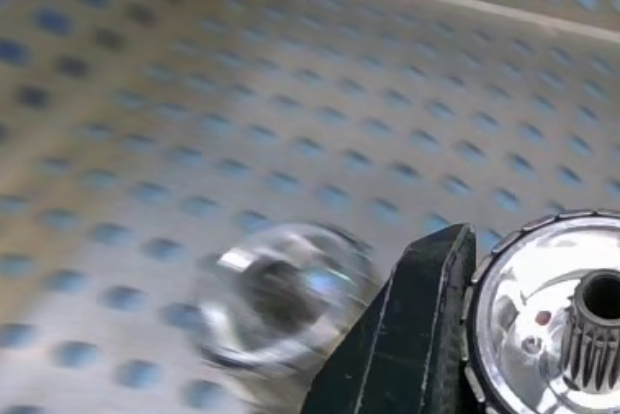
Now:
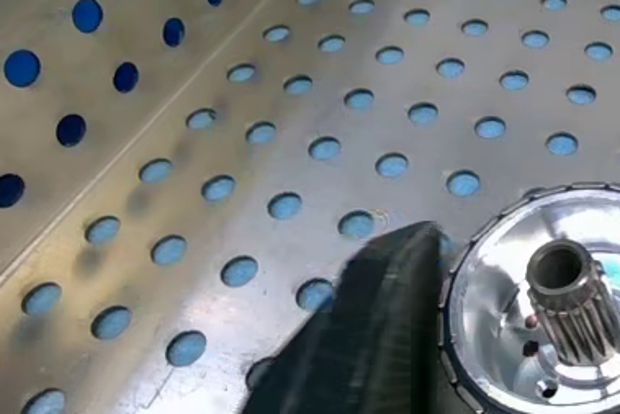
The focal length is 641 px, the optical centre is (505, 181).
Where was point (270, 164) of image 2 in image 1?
[108, 205]
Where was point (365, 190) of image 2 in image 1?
[181, 227]
